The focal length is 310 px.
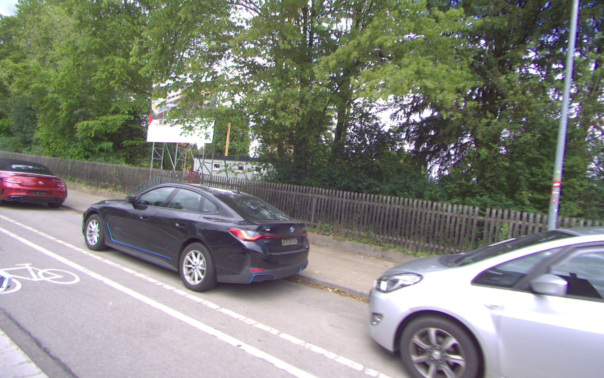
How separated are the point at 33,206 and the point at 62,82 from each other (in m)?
8.92

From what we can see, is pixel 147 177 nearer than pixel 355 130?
No

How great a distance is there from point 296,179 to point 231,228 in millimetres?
5395

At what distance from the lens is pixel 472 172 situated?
7.59 meters

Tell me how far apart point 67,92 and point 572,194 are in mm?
20785

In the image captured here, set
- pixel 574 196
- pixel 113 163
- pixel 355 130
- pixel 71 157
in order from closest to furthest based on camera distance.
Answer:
pixel 574 196 → pixel 355 130 → pixel 113 163 → pixel 71 157

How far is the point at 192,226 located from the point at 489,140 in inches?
273

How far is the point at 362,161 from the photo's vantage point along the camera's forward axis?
8.60 metres

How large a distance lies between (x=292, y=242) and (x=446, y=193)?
5.15 meters

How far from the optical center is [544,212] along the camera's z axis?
7089 mm

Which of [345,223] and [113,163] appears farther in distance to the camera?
[113,163]

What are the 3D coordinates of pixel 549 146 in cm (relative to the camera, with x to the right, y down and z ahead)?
(547, -109, 690)

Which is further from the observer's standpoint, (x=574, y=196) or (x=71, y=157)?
(x=71, y=157)

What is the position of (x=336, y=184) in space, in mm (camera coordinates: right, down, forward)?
(977, -365, 9092)

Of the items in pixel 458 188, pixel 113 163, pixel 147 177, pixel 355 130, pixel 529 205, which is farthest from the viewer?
pixel 113 163

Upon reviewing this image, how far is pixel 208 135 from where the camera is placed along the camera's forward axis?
38.3 ft

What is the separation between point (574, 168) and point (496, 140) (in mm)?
1752

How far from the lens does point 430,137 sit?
9.08m

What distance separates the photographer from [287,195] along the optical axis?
32.5 feet

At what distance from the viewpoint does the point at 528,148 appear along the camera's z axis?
21.2ft

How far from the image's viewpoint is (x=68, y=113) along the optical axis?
53.1ft

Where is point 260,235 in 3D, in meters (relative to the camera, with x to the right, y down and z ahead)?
(-0.60, 0.50, 4.29)

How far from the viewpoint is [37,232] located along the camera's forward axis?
6.74 m
